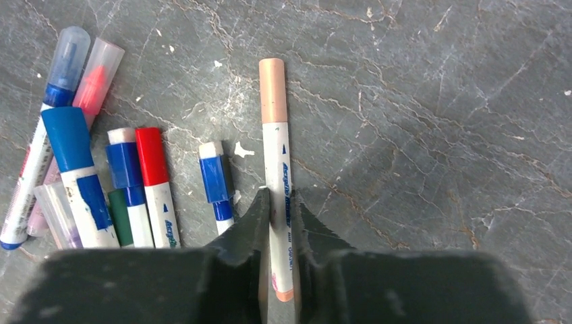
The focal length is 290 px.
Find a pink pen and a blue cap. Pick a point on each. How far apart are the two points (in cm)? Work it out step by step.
Pink pen: at (106, 55), depth ≈ 14.7 cm
Blue cap: at (64, 119), depth ≈ 14.0 cm
Offset in the image plane ≈ 3.7 cm
Depth offset = 14.7 − 14.0 = 0.7 cm
Total distance = √(offset in the image plane² + depth offset²) = √(3.7² + 0.7²) = 3.8 cm
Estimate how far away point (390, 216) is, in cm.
14.8
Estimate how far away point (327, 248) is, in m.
0.077
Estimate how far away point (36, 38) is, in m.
0.160
